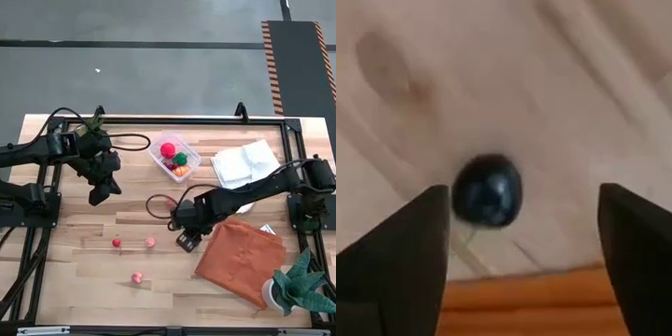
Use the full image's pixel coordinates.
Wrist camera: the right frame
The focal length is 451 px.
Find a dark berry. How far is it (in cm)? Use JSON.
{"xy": [486, 193], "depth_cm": 14.8}
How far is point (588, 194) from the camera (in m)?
0.158
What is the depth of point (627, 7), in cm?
13.8
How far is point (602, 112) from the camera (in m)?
0.149
